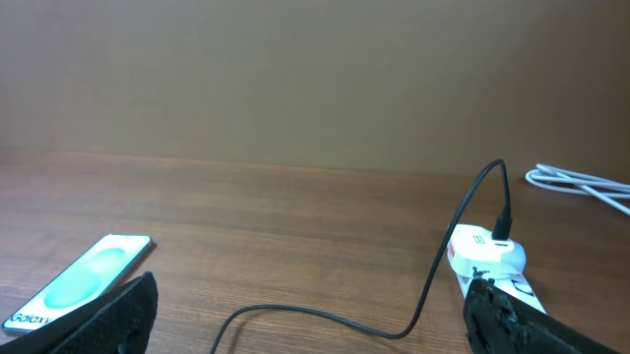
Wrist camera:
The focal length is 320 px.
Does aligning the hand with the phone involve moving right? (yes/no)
no
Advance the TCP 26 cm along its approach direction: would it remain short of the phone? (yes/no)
no
